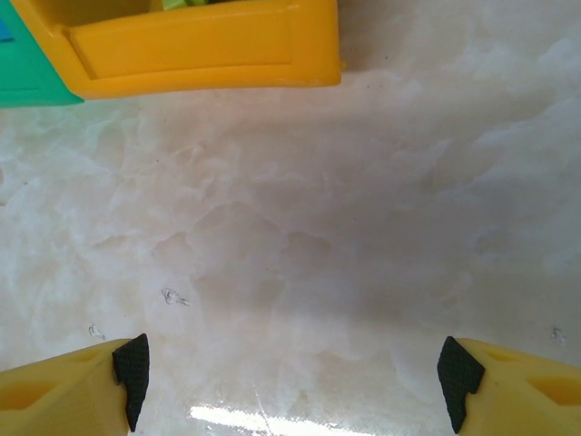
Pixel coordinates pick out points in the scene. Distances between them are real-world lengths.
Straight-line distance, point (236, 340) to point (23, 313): 139 millimetres.
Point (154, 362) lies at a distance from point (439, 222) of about 143 millimetres.
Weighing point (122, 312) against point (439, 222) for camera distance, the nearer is point (439, 222).
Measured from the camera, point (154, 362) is 170 millimetres away.
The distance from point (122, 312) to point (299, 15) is 156 millimetres.
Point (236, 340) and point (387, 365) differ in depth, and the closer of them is point (387, 365).
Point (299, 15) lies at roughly 109 millimetres from the camera.
